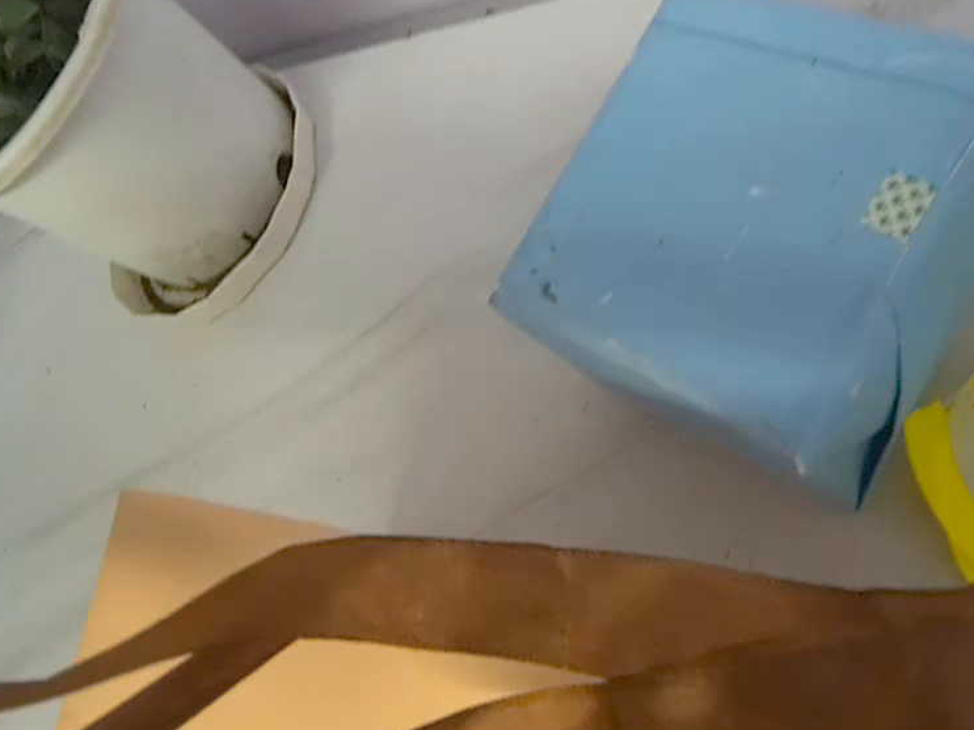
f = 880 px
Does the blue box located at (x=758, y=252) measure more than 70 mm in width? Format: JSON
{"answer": true}
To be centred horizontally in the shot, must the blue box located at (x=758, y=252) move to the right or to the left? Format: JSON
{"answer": "left"}
